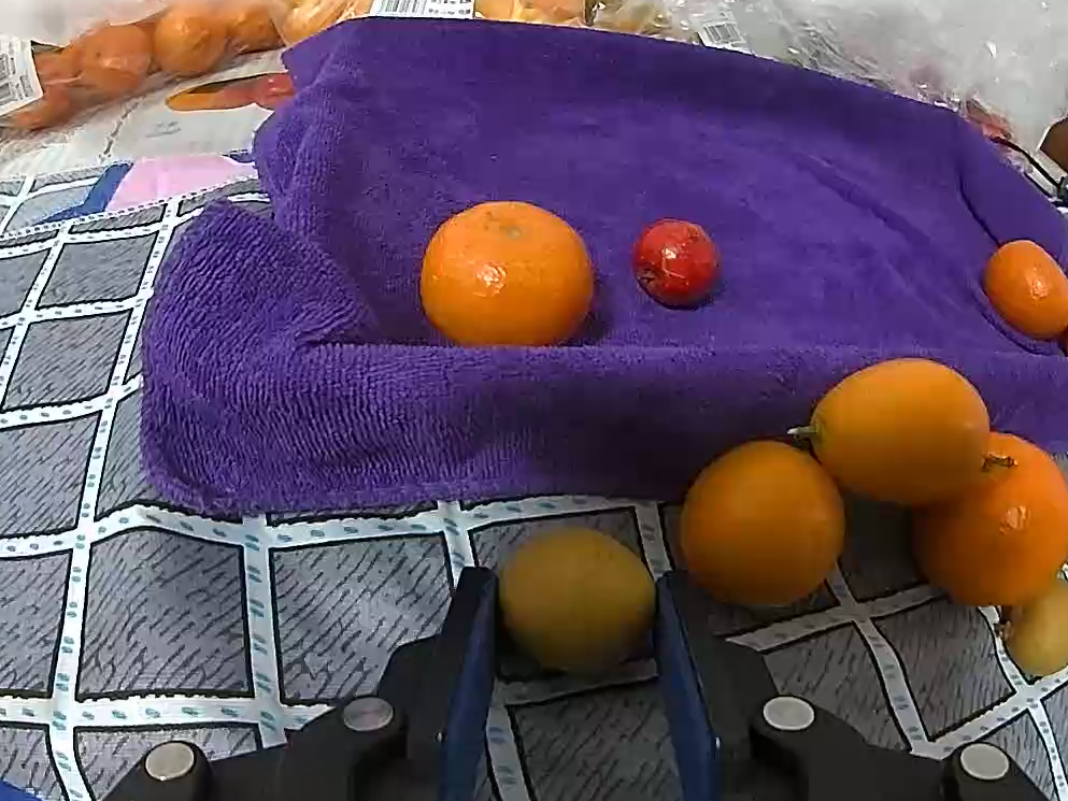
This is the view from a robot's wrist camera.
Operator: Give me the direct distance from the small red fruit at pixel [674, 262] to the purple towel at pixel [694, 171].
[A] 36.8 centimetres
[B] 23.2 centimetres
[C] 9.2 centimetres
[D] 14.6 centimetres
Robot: C
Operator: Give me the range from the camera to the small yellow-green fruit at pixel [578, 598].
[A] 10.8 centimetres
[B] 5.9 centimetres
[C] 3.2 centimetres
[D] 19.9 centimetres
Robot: A
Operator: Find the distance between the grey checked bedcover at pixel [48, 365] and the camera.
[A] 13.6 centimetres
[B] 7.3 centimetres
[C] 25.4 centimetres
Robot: A
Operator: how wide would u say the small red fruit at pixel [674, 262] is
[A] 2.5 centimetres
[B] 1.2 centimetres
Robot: A
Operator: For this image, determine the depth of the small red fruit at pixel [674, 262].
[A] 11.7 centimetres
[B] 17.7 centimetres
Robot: B
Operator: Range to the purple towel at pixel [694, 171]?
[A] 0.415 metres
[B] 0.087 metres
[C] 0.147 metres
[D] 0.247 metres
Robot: D
